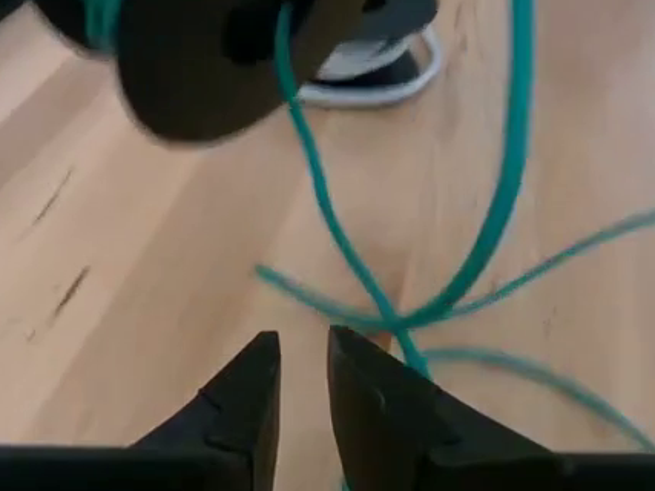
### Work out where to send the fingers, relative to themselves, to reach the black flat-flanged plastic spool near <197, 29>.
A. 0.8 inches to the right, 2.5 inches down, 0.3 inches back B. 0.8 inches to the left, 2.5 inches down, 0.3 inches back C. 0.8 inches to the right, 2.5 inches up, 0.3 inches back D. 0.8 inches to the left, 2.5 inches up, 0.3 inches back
D. 0.8 inches to the left, 2.5 inches up, 0.3 inches back

